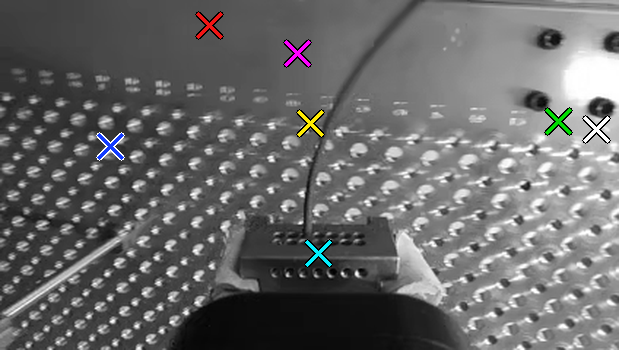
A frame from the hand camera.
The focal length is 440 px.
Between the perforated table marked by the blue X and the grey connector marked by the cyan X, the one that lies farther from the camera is the perforated table.
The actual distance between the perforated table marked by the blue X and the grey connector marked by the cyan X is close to 9 in.
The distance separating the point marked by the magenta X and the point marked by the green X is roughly 6 in.
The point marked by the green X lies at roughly 9 in from the camera.
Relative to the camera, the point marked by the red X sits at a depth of 10 in.
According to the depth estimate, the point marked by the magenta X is 9 in from the camera.
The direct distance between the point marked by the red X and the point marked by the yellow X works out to 3 in.
